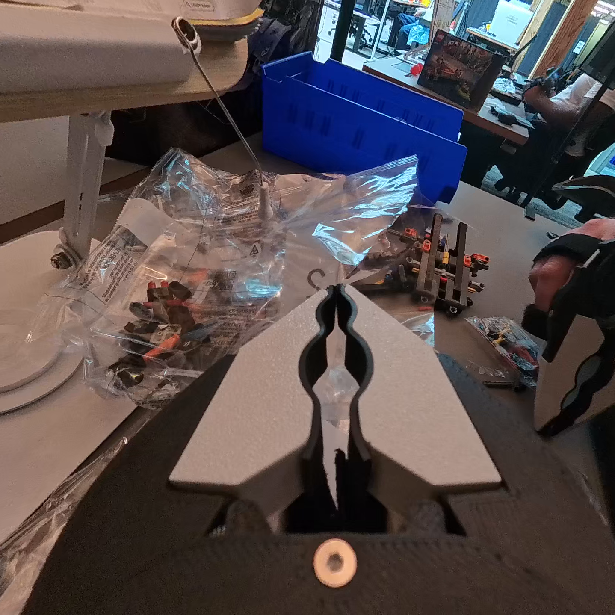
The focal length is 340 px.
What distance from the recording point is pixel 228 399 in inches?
3.22

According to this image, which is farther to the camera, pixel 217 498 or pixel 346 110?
pixel 346 110

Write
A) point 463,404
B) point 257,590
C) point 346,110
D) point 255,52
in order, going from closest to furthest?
point 257,590
point 463,404
point 346,110
point 255,52

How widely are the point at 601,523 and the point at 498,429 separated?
0.02 meters

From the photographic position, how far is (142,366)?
211 millimetres

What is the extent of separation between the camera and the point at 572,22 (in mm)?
2877

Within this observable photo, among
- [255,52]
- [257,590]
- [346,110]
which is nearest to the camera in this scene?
[257,590]

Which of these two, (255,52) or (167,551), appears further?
(255,52)

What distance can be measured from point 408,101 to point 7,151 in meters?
0.56

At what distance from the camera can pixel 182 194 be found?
1.117 feet

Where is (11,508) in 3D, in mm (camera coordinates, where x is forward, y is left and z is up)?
(170, 137, -95)

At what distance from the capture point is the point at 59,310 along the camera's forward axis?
0.24 meters

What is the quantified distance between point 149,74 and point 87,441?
18.4cm

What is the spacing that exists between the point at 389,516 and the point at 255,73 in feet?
1.80

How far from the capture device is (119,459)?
0.07 meters

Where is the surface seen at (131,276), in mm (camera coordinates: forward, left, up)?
(266, 125, 21)

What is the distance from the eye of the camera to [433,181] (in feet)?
1.54

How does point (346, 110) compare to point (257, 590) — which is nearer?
point (257, 590)

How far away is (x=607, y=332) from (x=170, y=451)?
1.031 ft

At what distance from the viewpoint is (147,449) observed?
0.234ft

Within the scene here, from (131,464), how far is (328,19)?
4.80 metres

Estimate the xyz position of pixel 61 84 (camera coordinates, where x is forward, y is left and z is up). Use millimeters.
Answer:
(134, 85, 78)

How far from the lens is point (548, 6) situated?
490.1 centimetres
